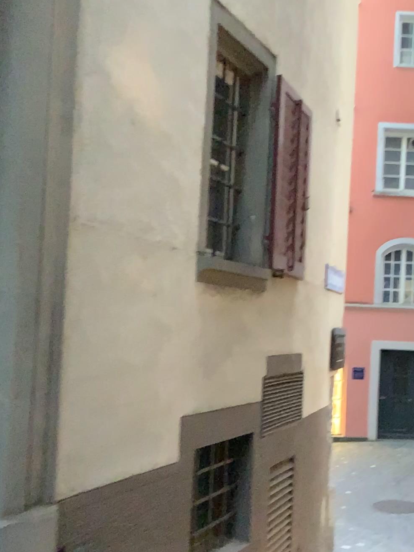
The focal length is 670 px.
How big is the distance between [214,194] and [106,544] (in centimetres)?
200

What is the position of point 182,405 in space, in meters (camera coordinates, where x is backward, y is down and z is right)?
(-3.45, 0.67, -0.13)

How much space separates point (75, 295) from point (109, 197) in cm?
47

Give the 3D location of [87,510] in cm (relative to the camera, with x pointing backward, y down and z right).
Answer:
(-272, 96, -49)

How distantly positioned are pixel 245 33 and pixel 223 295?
5.20 ft

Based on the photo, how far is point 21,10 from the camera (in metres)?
2.47

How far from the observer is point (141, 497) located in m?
3.10

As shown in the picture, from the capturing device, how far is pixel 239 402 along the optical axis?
4.05 metres

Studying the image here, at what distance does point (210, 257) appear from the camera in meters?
3.73

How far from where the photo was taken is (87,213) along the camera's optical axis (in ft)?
8.99

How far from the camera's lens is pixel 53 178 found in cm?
253

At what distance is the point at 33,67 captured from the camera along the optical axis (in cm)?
247

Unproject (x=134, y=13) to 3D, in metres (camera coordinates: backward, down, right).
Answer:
(-3.01, -1.15, -0.32)

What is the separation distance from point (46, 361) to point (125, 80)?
127 centimetres

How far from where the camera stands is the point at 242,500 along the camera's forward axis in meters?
4.14

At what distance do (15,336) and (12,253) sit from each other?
289 millimetres

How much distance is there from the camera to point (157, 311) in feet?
10.5
